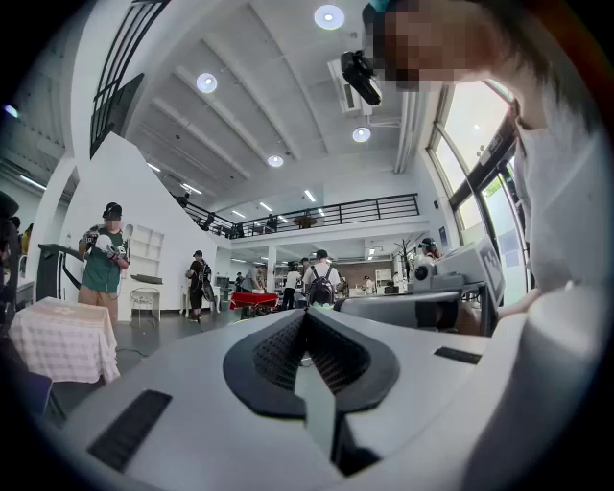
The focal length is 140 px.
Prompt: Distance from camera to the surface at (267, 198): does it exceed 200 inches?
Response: Yes.

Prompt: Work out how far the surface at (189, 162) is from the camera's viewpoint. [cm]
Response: The camera is 515 centimeters from the surface at (189, 162).

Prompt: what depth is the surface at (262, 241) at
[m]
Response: About 5.88 meters from the camera.

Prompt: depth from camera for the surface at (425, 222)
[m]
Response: It's roughly 3.76 meters from the lens.

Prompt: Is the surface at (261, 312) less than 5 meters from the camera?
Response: Yes.

